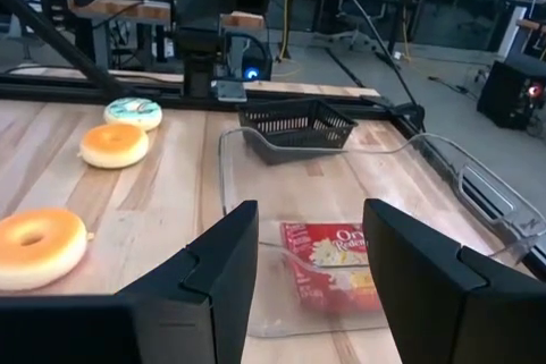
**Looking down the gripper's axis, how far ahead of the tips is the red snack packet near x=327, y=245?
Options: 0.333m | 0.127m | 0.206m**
0.206m

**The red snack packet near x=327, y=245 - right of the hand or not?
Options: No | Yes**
Yes

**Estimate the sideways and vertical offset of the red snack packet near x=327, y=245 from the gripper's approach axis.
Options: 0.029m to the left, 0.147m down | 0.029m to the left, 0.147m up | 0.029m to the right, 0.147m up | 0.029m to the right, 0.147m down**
0.029m to the right, 0.147m down

